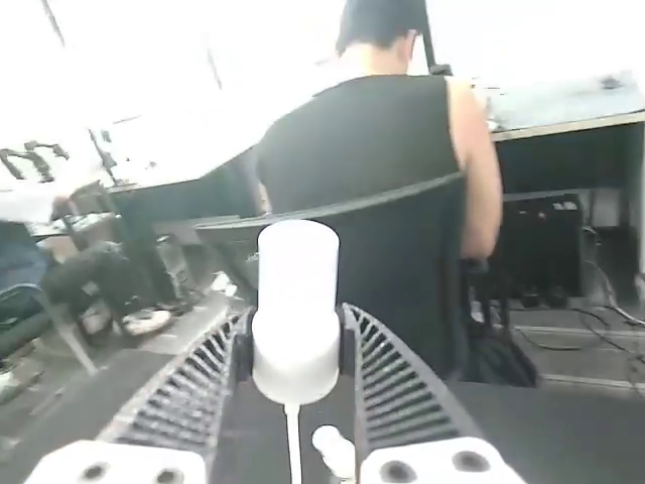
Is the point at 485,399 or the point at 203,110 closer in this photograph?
the point at 485,399

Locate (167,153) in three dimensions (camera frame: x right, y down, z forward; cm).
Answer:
(-84.7, -47.1, 260.9)

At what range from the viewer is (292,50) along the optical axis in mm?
2124

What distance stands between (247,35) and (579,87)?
149.9 centimetres

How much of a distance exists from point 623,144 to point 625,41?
306 millimetres

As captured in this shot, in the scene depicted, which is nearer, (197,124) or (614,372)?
(614,372)

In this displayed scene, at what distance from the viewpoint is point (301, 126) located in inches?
30.75

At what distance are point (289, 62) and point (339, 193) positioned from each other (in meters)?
1.589

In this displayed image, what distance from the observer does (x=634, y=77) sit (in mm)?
1299

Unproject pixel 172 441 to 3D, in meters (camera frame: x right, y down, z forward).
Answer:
(-0.026, 0.037, 0.082)

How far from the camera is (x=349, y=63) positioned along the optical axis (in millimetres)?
835

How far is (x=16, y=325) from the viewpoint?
5.934ft

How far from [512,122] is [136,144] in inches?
84.80

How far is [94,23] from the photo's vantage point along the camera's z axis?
8.503 ft

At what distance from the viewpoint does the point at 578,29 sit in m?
1.392

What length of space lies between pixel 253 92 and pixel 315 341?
236.7cm

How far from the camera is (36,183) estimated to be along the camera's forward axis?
1890 millimetres

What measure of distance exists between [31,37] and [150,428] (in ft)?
10.472

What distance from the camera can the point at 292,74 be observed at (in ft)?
7.144

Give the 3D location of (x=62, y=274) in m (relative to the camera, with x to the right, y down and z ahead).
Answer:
(-1.060, 0.159, 1.920)

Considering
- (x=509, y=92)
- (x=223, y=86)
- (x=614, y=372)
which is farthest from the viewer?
(x=223, y=86)

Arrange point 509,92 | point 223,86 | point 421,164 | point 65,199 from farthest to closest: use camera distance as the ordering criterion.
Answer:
1. point 223,86
2. point 65,199
3. point 509,92
4. point 421,164
